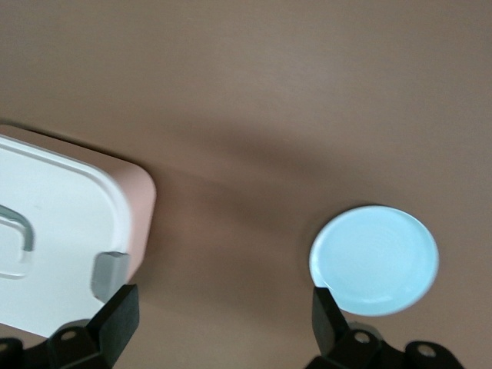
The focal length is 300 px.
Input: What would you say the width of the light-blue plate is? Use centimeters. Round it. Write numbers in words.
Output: Nineteen centimetres.
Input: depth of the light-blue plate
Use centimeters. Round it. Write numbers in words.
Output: Forty-six centimetres.
